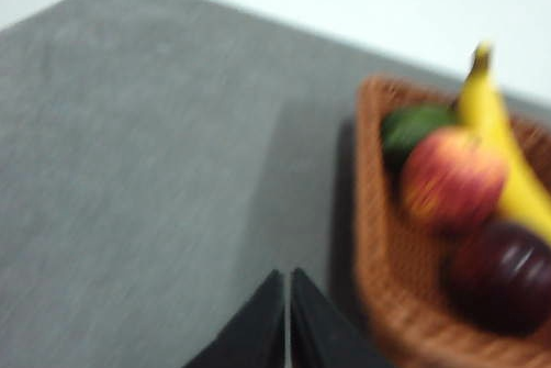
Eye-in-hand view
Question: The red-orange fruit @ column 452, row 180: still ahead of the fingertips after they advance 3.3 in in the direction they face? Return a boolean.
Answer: True

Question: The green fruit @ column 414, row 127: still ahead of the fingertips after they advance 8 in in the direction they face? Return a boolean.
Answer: True

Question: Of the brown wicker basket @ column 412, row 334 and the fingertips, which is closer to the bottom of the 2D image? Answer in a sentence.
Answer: The brown wicker basket @ column 412, row 334 is nearer the bottom of the 2D image than the fingertips.

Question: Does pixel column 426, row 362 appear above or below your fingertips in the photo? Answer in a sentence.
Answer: In the photo, pixel column 426, row 362 is below the fingertips.

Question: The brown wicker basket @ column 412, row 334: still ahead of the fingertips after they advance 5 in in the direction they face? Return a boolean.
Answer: False

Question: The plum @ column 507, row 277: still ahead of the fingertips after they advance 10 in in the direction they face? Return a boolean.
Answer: False

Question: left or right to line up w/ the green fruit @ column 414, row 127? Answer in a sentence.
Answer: In this image, the green fruit @ column 414, row 127 sits on the gripper's right.

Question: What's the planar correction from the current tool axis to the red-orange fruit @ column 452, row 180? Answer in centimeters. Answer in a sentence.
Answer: The gripper should go 11 cm to the right and 6 cm down.

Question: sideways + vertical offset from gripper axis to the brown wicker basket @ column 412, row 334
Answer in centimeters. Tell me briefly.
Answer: Shift 5 cm to the right and 7 cm down.

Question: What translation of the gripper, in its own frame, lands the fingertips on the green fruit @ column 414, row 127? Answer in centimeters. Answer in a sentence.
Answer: Go 10 cm to the right, 4 cm down and 28 cm forward.

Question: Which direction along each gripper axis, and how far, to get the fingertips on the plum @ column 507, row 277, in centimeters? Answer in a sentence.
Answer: Move the gripper 12 cm to the right, 8 cm down and 12 cm forward.

